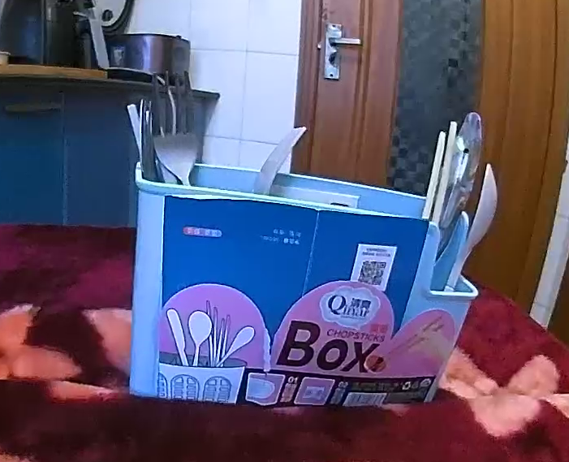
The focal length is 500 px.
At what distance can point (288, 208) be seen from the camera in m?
0.213

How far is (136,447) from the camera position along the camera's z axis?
0.633ft

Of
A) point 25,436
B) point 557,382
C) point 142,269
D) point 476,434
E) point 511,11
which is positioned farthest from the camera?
point 511,11

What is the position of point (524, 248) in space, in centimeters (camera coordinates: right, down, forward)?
(78.5, 1.3, 149.5)

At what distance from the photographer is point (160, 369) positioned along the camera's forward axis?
23.6 cm

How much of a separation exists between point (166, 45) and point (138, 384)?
136.1 centimetres

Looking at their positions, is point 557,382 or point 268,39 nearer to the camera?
point 557,382

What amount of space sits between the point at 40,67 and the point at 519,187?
135.2 centimetres

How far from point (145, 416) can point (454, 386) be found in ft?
0.763

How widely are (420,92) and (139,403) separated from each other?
1.454 metres

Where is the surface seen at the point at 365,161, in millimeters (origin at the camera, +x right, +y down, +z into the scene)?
(259, -223, 1557)

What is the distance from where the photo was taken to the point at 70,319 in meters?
0.302

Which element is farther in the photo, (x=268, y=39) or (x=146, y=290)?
(x=268, y=39)

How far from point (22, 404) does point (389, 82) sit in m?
1.472

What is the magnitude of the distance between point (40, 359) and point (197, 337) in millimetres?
112

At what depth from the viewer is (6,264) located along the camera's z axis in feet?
1.268

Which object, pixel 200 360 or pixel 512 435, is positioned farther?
pixel 512 435

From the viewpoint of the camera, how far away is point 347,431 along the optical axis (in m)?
0.236

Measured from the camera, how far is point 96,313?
31.6cm

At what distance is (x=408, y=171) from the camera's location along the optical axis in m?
1.543

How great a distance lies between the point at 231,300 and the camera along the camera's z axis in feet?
0.735

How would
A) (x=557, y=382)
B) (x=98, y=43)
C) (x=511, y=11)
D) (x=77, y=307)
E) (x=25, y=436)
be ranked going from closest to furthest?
(x=25, y=436)
(x=77, y=307)
(x=557, y=382)
(x=98, y=43)
(x=511, y=11)

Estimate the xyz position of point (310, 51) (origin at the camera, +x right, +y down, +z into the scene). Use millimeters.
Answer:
(108, -567, 1521)
